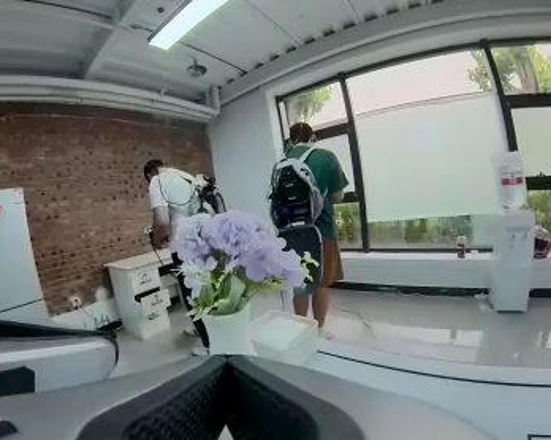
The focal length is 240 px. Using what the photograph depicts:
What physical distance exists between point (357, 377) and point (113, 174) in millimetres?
2699

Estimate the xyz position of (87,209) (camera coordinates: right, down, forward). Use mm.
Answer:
(-1837, -141, 1931)

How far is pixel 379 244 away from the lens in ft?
8.96

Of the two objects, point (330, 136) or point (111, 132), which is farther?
point (330, 136)

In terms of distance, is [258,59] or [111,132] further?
[258,59]

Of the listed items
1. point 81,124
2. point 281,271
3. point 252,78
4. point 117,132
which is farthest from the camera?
point 252,78

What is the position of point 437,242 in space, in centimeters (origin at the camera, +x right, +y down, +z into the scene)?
(176.2, 21.4, 240.9)

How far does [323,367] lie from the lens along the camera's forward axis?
0.40 metres

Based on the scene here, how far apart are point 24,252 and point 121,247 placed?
112.8 cm

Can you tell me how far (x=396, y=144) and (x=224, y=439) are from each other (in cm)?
287.5

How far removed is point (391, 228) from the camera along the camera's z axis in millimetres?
2640

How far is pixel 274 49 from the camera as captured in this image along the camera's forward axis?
8.066ft

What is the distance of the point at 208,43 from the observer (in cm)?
210.5

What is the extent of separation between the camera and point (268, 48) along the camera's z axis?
94.72 inches

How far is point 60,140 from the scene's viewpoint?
1718 mm

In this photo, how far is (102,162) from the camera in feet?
6.80

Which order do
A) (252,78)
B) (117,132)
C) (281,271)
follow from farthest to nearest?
(252,78) > (117,132) > (281,271)

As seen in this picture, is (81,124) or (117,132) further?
(117,132)

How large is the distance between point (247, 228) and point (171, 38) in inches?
79.33

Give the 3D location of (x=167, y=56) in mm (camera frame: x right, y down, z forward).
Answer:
(-1063, -1757, 2111)

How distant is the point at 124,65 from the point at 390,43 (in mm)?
2723

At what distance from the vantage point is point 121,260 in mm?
2108

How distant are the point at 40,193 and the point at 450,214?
4.01 m
